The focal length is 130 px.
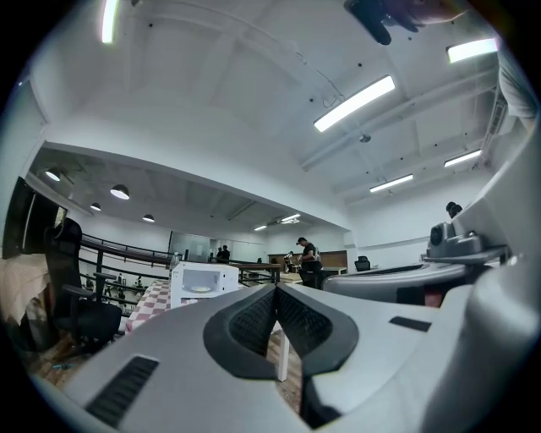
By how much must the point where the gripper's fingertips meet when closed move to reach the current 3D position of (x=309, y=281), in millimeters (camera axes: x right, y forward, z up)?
(552, 1642, -883)

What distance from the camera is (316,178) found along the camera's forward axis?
3552 mm

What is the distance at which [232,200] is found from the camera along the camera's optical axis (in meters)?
5.090

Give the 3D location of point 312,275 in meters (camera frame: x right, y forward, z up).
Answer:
(0.577, 1.707, -0.820)

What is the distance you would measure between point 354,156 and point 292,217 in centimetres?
320.5

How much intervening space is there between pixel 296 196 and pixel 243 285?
211.0 cm

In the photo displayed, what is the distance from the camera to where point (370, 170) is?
3006 millimetres

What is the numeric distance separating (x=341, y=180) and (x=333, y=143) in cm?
157.1

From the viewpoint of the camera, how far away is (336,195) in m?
4.144

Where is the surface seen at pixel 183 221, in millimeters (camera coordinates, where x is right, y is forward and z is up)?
(-4106, 5185, -122)

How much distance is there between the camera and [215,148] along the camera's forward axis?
6.141 feet

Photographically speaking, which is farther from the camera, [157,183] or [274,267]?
[157,183]

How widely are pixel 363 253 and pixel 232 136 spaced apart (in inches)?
209.25

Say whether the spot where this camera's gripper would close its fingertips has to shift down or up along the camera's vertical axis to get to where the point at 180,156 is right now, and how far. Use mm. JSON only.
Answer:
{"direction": "up", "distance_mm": 959}

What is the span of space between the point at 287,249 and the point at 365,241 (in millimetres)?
3416

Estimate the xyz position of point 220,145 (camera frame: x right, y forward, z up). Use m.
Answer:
(-0.900, 1.942, 1.274)

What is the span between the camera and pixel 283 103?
6.208 ft

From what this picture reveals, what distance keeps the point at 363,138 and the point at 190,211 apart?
21.794ft

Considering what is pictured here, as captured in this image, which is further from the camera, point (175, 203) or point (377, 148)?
point (175, 203)

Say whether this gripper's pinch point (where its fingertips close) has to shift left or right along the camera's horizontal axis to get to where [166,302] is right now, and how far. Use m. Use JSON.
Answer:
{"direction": "left", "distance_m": 0.673}

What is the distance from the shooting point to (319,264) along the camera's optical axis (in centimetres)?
167.3

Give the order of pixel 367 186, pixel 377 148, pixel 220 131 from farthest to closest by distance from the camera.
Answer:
pixel 367 186 → pixel 377 148 → pixel 220 131

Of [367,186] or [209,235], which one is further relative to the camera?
[209,235]

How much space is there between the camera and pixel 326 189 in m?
3.814

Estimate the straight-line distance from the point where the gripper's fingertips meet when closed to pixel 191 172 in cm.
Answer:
197.0

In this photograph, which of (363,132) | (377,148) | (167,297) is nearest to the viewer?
(167,297)

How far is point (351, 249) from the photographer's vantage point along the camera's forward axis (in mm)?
4316
